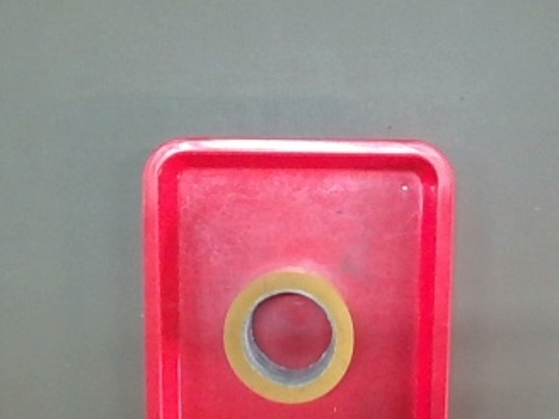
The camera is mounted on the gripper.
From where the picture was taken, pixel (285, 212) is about 59.3 centimetres away.
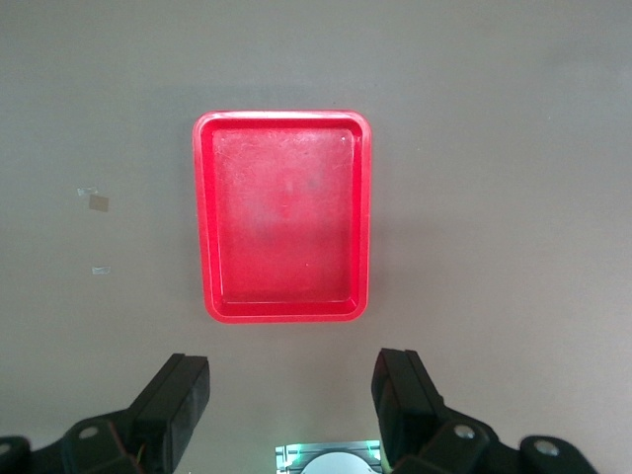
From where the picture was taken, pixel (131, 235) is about 61.7 centimetres away.
